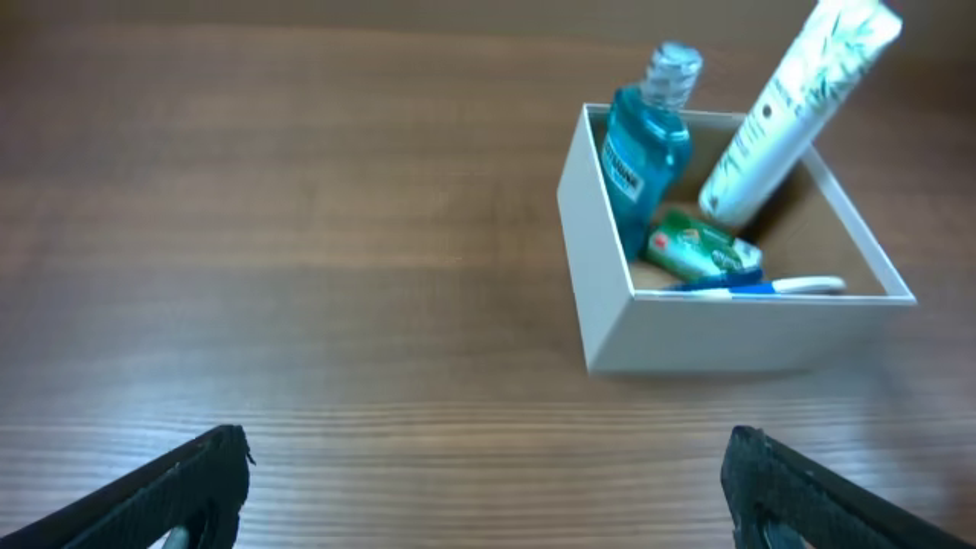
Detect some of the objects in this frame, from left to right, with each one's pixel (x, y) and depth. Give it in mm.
1. white box: [629, 324], 310 mm
2. blue mouthwash bottle: [645, 148], 337 mm
3. green soap package: [691, 249], 410 mm
4. white cylindrical container: [839, 41], 314 mm

